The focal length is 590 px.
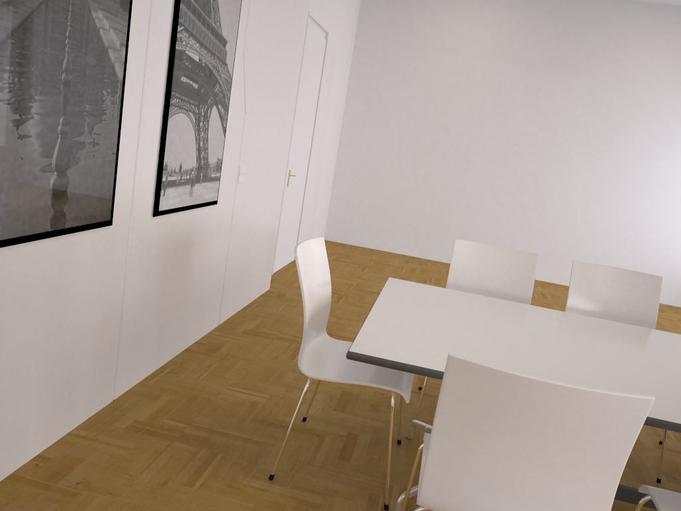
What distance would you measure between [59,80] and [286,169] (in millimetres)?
3043

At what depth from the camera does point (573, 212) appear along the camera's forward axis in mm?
7420

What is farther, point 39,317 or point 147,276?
point 147,276

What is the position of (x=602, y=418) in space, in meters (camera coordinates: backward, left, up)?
(-1.38, -0.61, -0.41)

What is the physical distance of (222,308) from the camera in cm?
409

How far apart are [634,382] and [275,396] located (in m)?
1.77

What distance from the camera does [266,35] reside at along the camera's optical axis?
394cm

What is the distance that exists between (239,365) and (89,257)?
1313mm

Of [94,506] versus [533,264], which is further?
[533,264]

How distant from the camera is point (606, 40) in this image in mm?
7068

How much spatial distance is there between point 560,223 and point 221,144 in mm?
5308

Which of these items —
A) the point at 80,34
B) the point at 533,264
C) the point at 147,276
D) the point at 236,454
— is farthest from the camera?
the point at 533,264

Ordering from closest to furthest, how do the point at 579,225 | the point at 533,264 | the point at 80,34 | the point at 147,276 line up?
1. the point at 80,34
2. the point at 147,276
3. the point at 533,264
4. the point at 579,225

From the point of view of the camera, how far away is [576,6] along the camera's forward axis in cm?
708

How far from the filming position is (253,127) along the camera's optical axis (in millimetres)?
4017

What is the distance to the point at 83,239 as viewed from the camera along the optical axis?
7.69ft

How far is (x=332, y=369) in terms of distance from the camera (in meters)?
2.41

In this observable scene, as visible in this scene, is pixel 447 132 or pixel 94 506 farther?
pixel 447 132

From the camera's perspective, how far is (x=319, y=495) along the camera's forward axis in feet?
7.67

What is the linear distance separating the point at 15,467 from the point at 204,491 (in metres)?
0.70

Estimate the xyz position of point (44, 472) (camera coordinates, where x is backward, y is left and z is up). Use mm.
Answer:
(-2211, 1111, -858)

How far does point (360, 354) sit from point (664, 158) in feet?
21.8

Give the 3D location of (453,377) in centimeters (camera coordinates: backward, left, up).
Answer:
(-144, -28, -33)
